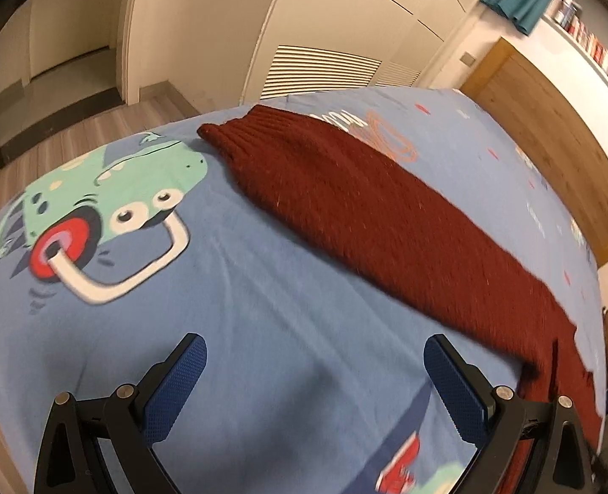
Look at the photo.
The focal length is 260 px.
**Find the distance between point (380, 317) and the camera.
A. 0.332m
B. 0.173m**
B

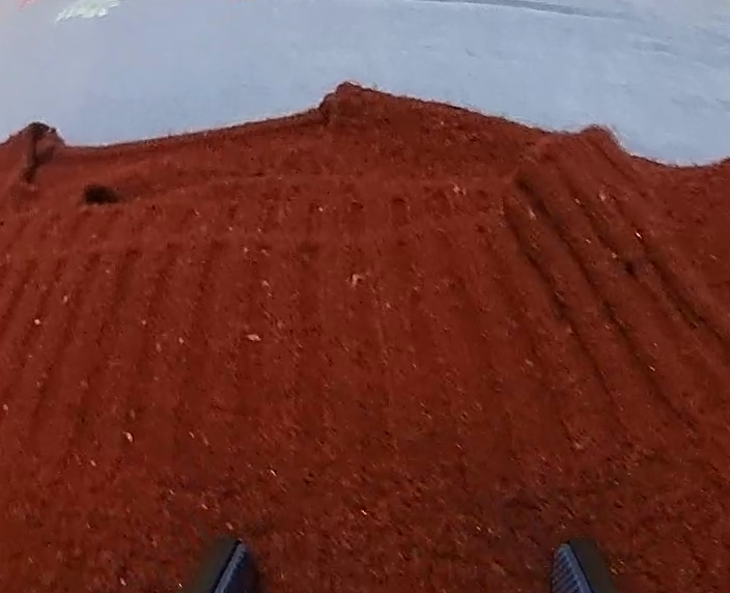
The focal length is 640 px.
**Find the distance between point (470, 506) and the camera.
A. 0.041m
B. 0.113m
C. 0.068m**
B

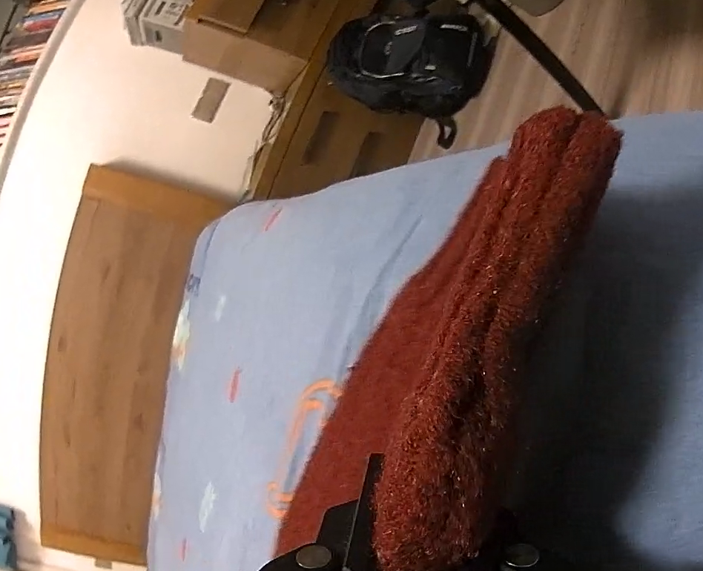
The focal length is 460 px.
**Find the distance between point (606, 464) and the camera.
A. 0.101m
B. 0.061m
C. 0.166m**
A

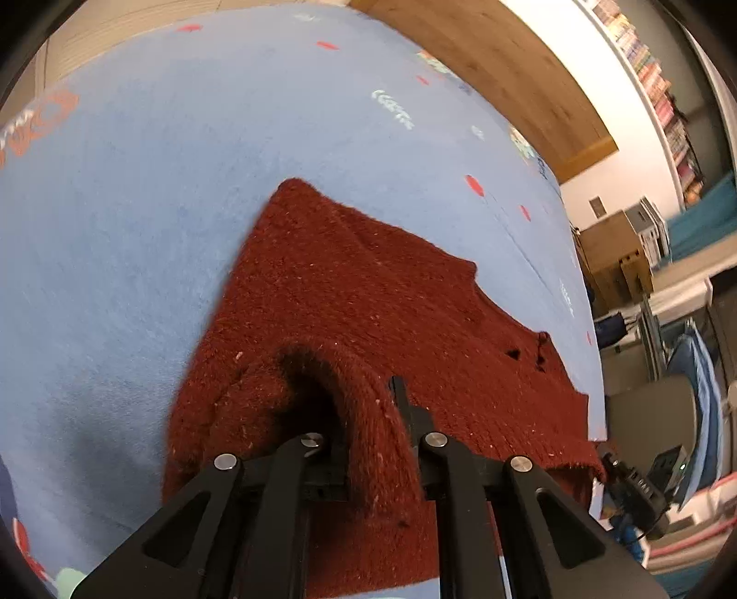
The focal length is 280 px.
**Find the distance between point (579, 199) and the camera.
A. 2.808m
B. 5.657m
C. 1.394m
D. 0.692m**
C

